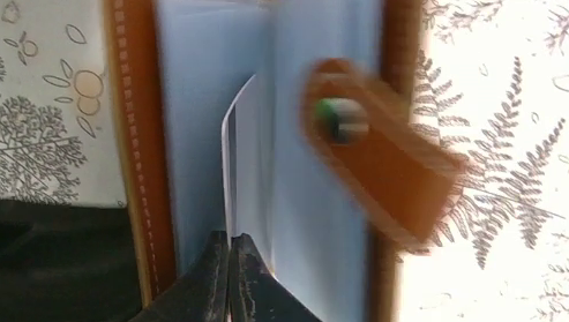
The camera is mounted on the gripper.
I need the actual distance from the surface at (546, 199) to the surface at (500, 61), not the on-screen one. (Unit: inches)

2.1

Depth estimate for the surface at (546, 199), please. (Unit: inches)

7.6

depth of the surface at (365, 51)
(Unit: inches)

6.0

Is the surface at (481, 239) in excess of 20 in from the lens?

no

Check whether the distance from the camera to the surface at (500, 61) is below 5 in.

no

So how far away from us is the surface at (276, 96) in this picture in inches?

6.3

depth from camera for the surface at (91, 110)
(Unit: inches)

7.1

